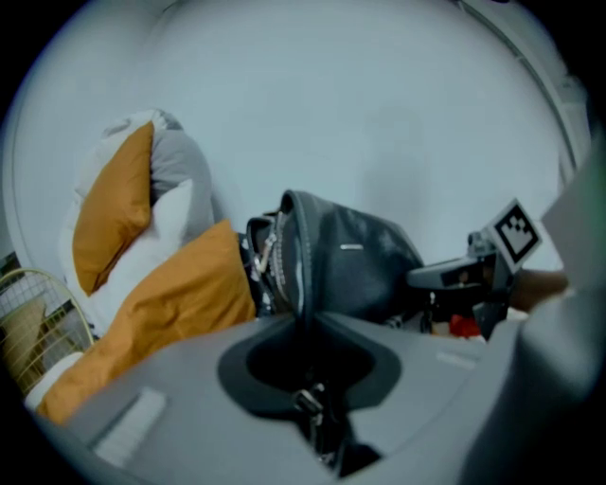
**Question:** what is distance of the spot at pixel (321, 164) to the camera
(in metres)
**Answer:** 0.480 metres.

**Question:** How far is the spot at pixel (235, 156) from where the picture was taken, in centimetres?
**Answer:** 49.3 centimetres.

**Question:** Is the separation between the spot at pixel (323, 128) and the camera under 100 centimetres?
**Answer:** Yes.

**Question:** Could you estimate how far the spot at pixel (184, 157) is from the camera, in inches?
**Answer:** 10.4 inches.

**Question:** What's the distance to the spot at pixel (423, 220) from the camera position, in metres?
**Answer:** 0.493 metres.

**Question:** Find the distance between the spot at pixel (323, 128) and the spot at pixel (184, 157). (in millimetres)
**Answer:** 452 millimetres.

